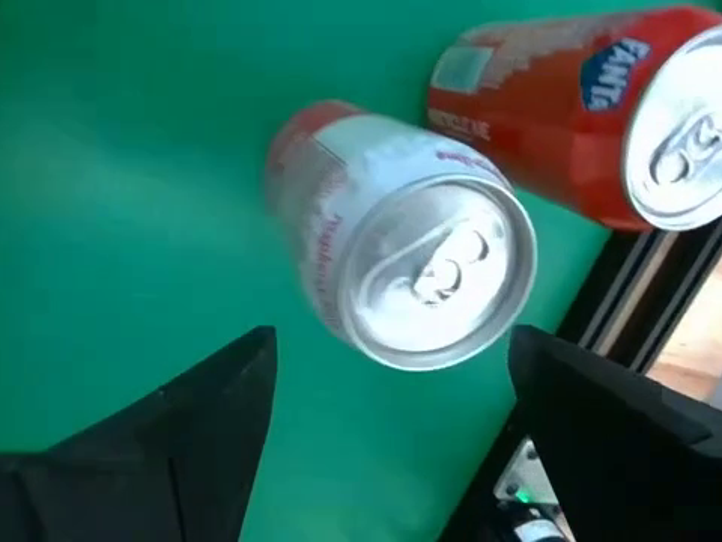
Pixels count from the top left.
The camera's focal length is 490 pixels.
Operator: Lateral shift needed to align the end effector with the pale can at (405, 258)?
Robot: Right 1 mm.
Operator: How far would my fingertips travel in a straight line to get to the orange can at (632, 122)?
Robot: 86 mm.
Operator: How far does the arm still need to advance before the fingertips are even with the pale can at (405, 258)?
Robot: 16 mm.
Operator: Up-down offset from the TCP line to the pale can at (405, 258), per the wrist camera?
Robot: Up 17 mm.
